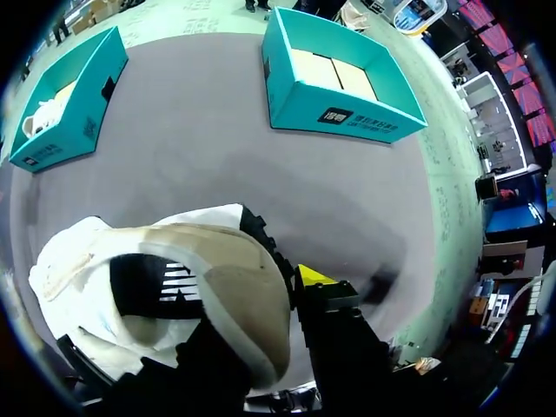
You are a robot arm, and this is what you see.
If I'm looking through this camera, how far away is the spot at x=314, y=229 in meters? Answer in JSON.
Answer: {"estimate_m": 0.345}
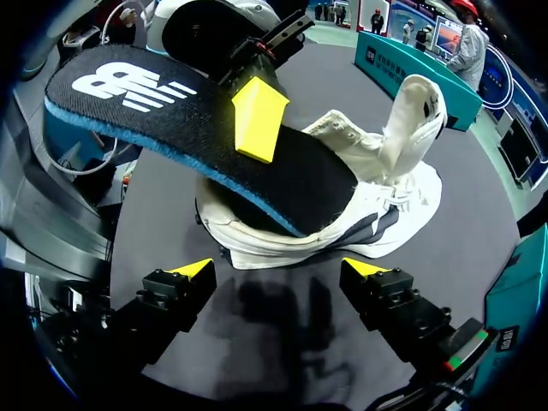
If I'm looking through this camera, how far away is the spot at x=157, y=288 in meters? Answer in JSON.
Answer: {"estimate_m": 0.060}
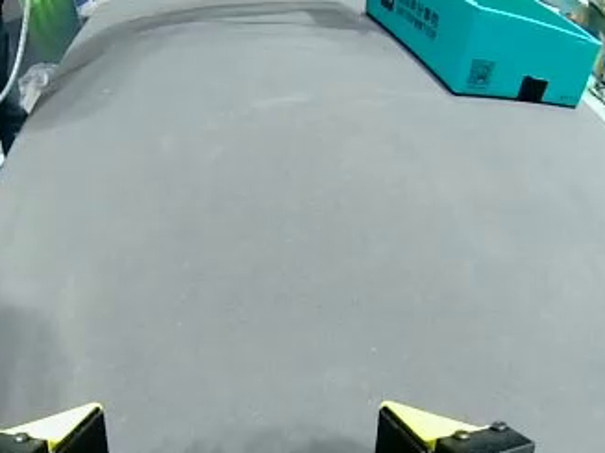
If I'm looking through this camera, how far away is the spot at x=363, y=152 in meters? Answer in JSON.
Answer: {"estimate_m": 0.403}
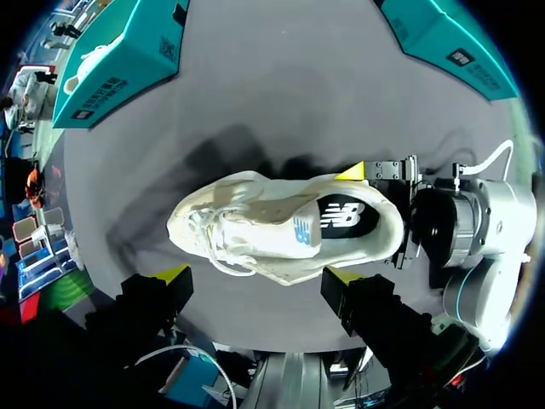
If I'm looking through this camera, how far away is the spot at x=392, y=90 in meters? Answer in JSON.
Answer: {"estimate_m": 0.177}
